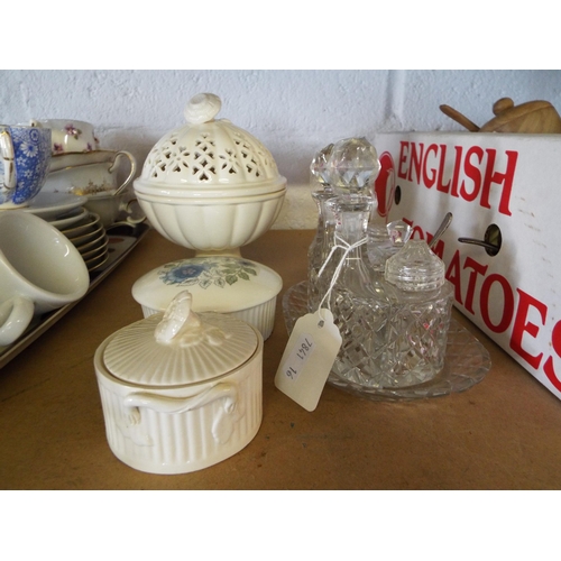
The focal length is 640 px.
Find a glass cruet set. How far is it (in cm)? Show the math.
Pixel: (375, 277)
Opposite edges: (332, 145), (408, 385)
Size in pixels = √((408 - 332)² + (385 - 145)²) = 252 px
Physical size ≈ 15.3 cm
Distance = focal length · physical size / size in pixels = 640 · 15.3 / 252 = 38.9 cm
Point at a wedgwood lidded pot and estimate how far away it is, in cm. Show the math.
Pixel: (180, 389)
Opposite edges: (115, 454), (245, 324)
Size in pixels = √((245 - 115)² + (454 - 324)²) = 184 px
Physical size ≈ 9.4 cm
Distance = focal length · physical size / size in pixels = 640 · 9.4 / 184 = 32.7 cm
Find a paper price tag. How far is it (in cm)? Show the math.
Pixel: (309, 358)
Opposite edges: (295, 401), (323, 310)
Size in pixels = √((323 - 295)² + (401 - 310)²) = 95 px
Physical size ≈ 5.6 cm
Distance = focal length · physical size / size in pixels = 640 · 5.6 / 95 = 37.7 cm
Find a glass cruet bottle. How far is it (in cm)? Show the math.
Pixel: (353, 266)
Opposite edges: (351, 138), (360, 385)
Size in pixels = √((360 - 351)² + (385 - 138)²) = 247 px
Physical size ≈ 15.1 cm
Distance = focal length · physical size / size in pixels = 640 · 15.1 / 247 = 39.1 cm
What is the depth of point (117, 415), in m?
0.33
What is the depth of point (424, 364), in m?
0.39
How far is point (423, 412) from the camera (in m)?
0.37
